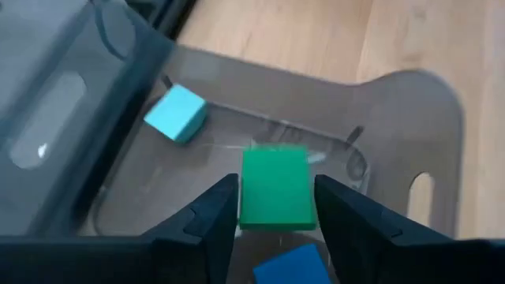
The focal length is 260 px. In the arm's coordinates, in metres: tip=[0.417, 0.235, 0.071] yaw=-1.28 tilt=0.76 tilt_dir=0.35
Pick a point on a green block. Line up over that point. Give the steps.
Green block: at (276, 197)
Where the gripper would land: (278, 189)
Offset right in the picture ≈ 0.000 m
Offset up in the picture ≈ -0.005 m
Picture right, in the arm's axes = (cos(yaw), sin(yaw)) = (cos(-1.28), sin(-1.28)) = (0.287, -0.958)
Picture up, in the arm's axes = (-sin(yaw), cos(yaw)) = (0.958, 0.287)
Move = offset right · picture right + offset up · picture up = 0.000 · (0.287, -0.958) + (-0.005) · (0.958, 0.287) = (-0.005, -0.001) m
Goal = tip + move = (0.417, 0.235) + (-0.005, -0.001) = (0.412, 0.234) m
Distance to move = √((-0.005)² + (-0.001)²) = 0.005 m
Lined up before the move (within 0.02 m)? 0.005 < 0.02, so yes
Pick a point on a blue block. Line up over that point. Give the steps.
Blue block: at (176, 117)
Where the gripper would land: (278, 189)
Offset right in the picture ≈ -0.068 m
Offset up in the picture ≈ 0.064 m
Picture right, in the arm's axes = (cos(yaw), sin(yaw)) = (cos(-1.28), sin(-1.28)) = (0.287, -0.958)
Picture up, in the arm's axes = (-sin(yaw), cos(yaw)) = (0.958, 0.287)
Move = offset right · picture right + offset up · picture up = -0.068 · (0.287, -0.958) + 0.064 · (0.958, 0.287) = (0.042, 0.084) m
Goal = tip + move = (0.417, 0.235) + (0.042, 0.084) = (0.459, 0.319) m
Distance to move = √(0.042² + 0.084²) = 0.094 m
Lined up before the move (within 0.02 m)? 0.094 ≥ 0.02, so no
